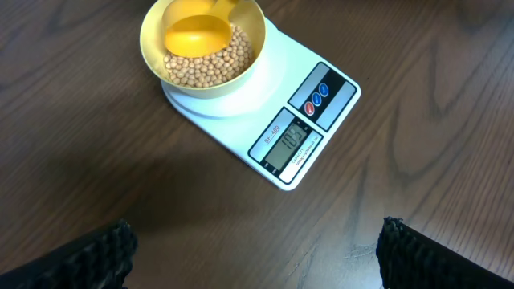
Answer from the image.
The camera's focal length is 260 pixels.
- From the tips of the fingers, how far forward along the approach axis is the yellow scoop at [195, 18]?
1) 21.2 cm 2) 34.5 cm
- 1) 21.2 cm
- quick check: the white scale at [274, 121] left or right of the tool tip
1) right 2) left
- 1) right
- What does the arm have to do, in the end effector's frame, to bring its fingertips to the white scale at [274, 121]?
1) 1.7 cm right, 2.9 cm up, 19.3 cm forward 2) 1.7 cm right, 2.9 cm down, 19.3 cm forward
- 2) 1.7 cm right, 2.9 cm down, 19.3 cm forward
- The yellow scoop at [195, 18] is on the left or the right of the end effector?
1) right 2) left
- 2) left
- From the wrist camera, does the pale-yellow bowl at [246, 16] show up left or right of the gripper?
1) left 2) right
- 1) left
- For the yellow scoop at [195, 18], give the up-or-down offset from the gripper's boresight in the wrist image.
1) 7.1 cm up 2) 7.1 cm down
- 1) 7.1 cm up
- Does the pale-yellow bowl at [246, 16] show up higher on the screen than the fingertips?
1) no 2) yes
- 2) yes
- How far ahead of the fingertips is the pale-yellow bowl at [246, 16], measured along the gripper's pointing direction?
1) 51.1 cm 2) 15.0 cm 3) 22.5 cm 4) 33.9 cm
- 3) 22.5 cm
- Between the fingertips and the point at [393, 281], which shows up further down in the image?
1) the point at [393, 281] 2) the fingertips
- 1) the point at [393, 281]
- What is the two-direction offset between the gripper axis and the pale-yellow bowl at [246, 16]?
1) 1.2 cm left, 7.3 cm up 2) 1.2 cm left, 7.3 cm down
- 1) 1.2 cm left, 7.3 cm up
